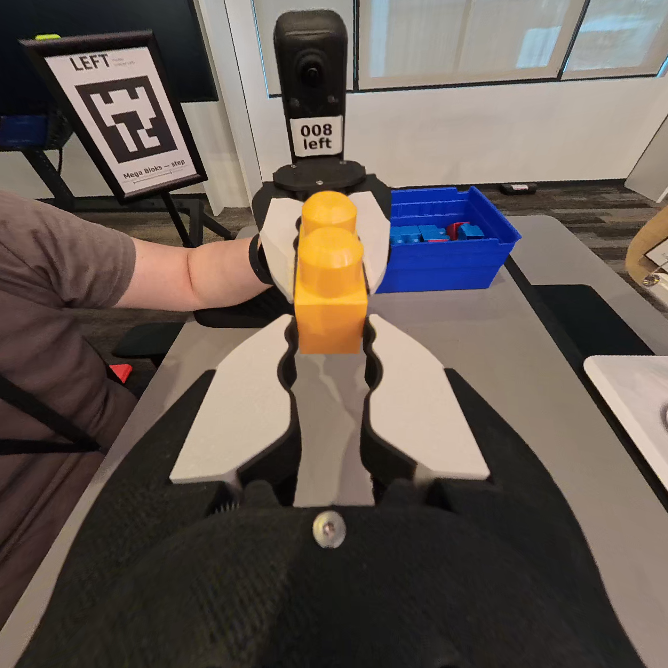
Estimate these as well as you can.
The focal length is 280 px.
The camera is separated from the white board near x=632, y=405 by 32.9 centimeters.
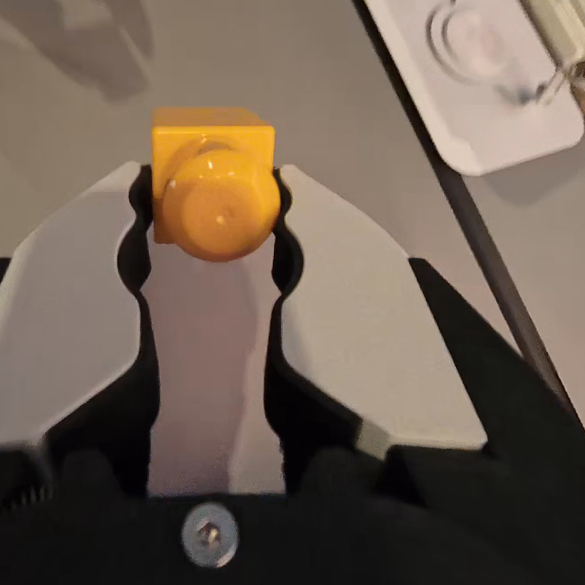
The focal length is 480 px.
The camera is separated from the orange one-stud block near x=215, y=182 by 9.8 centimeters.
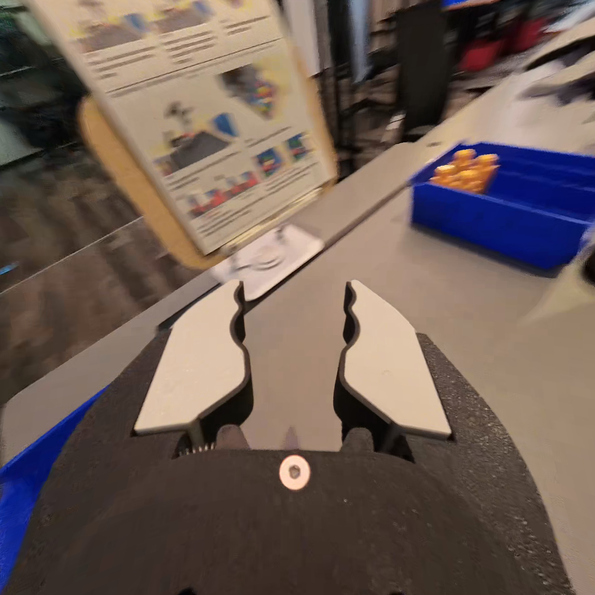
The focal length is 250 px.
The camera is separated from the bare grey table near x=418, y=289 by 45.1 centimeters.
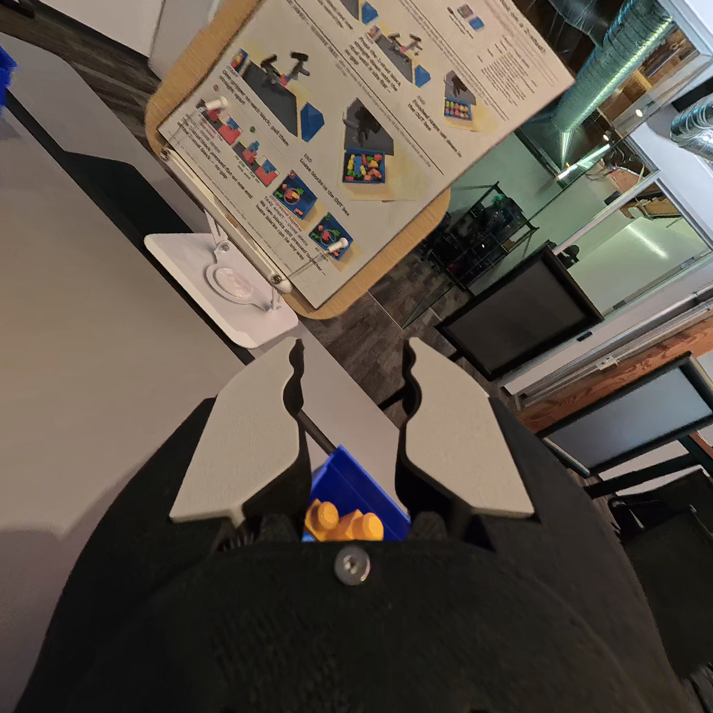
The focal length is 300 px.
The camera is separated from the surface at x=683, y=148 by 235.9 centimeters.
